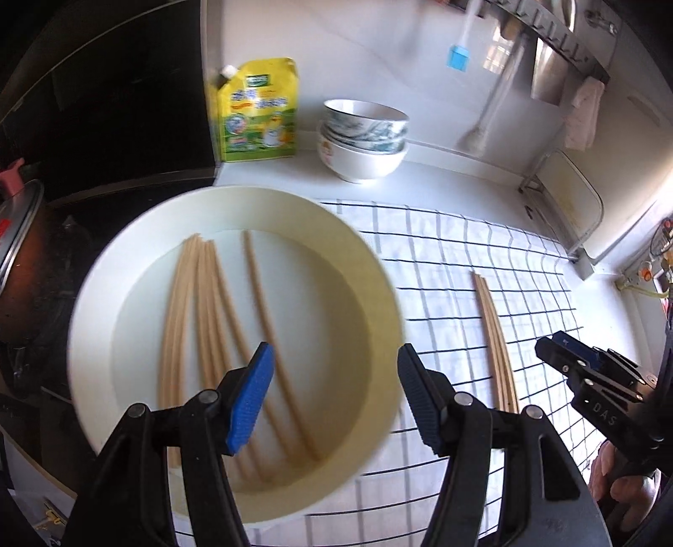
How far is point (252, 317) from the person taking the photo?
0.225 metres

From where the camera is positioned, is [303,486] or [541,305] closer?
[303,486]

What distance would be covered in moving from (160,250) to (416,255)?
0.309 metres

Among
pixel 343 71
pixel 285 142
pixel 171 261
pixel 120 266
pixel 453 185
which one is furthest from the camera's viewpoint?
pixel 453 185

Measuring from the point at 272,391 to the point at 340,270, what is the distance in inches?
5.26

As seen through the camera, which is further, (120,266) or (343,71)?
(343,71)

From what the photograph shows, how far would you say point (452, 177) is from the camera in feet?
1.481

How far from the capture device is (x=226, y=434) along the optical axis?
62mm

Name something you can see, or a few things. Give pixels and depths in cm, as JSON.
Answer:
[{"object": "round cream-white basin", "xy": [379, 269], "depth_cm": 20.7}]

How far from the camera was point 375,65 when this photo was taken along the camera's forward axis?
29.4cm

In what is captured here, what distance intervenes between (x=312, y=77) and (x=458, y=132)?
292 millimetres

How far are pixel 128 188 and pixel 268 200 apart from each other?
32.3 centimetres

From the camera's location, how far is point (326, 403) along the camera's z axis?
196mm

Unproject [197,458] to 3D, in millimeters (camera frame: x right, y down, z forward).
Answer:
(-35, 45, 47)

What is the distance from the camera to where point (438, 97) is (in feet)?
1.115

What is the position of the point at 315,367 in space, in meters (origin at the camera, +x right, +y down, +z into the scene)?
(-0.017, 0.073, 0.211)

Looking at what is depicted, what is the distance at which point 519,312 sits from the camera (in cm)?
30.3

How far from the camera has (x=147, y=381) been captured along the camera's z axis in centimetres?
17.4
